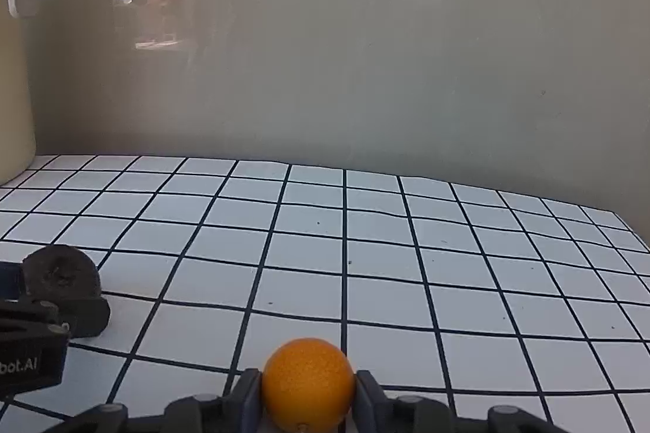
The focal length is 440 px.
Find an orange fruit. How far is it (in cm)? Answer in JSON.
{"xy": [307, 385], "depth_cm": 12.6}
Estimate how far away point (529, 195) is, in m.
0.398
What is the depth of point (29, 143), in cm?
33.9
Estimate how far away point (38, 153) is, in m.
0.408
